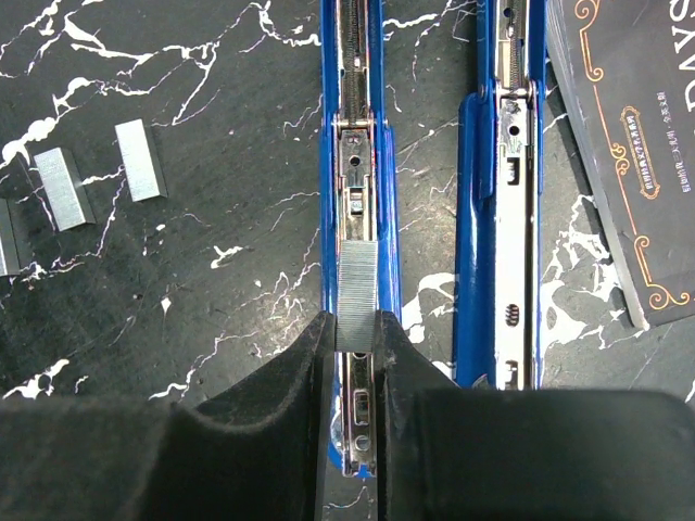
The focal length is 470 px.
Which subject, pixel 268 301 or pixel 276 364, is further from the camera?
pixel 268 301

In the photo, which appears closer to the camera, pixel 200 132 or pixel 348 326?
pixel 348 326

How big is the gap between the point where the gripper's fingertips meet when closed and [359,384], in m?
0.03

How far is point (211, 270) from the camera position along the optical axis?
0.701 ft

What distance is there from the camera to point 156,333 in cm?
21.6

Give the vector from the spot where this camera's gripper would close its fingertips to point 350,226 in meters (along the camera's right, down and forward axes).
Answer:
(-0.001, -0.032, 0.033)

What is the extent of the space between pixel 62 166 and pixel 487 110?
0.18 metres

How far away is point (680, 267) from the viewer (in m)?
0.19

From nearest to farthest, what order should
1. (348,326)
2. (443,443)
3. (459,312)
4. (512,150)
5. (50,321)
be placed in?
(443,443), (348,326), (512,150), (459,312), (50,321)

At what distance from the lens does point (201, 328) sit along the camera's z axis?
21.4cm

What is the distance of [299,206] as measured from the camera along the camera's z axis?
8.28 inches

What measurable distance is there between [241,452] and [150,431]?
1.5cm

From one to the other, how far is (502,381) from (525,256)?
49 mm

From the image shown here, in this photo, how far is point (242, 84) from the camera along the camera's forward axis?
21.2cm

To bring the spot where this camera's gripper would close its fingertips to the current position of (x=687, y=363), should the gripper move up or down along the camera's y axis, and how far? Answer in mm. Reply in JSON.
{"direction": "down", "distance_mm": 26}

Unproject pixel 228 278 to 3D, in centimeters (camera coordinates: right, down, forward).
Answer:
(-5.2, 0.8, 21.3)

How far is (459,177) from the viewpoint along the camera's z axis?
202 mm

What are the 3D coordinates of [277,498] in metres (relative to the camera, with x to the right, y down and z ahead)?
(-0.009, 0.031, 0.062)

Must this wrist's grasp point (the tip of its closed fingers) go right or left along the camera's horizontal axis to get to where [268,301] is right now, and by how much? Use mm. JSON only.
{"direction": "left", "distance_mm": 37}

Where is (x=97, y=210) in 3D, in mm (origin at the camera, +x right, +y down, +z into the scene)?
(-112, -23, 218)

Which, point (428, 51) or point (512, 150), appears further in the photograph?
point (428, 51)

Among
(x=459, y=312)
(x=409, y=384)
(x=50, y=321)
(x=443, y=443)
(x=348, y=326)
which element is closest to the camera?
(x=443, y=443)

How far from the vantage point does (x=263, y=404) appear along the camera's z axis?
0.08 metres

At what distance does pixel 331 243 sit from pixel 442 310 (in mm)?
57

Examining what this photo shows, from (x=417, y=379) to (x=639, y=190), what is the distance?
15.6 cm

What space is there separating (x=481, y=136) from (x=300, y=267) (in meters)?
0.10

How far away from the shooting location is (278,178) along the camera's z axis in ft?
0.69
